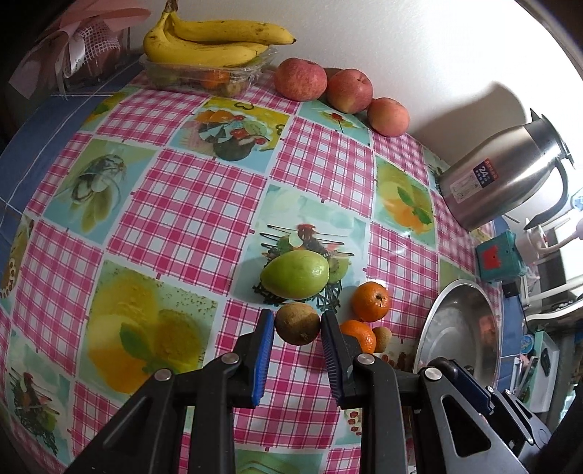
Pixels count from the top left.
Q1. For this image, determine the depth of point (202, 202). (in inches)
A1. 7.8 inches

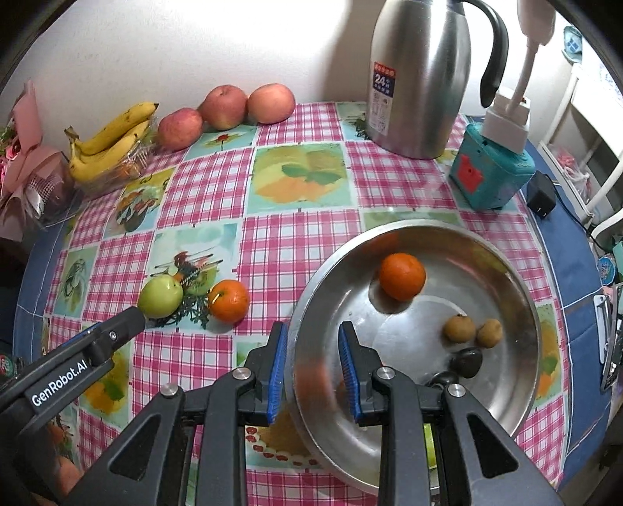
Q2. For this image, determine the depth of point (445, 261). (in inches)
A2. 8.0 inches

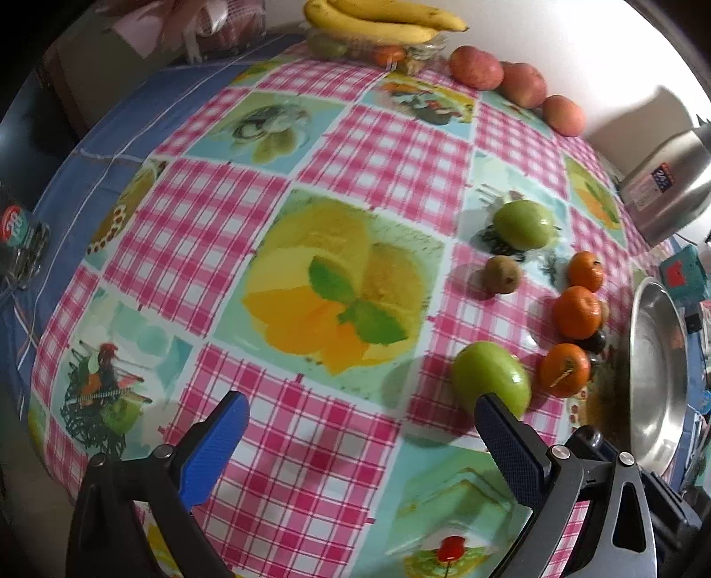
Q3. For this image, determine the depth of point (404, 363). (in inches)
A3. 6.0 inches

